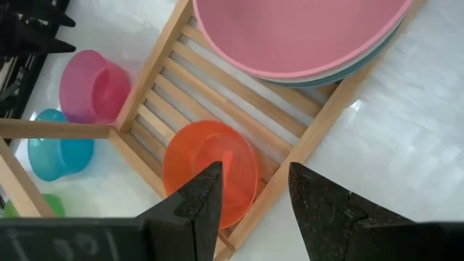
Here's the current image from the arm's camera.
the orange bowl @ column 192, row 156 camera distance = 30.9 centimeters
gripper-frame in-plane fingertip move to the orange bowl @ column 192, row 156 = left: 6.6 centimeters / down: 8.3 centimeters
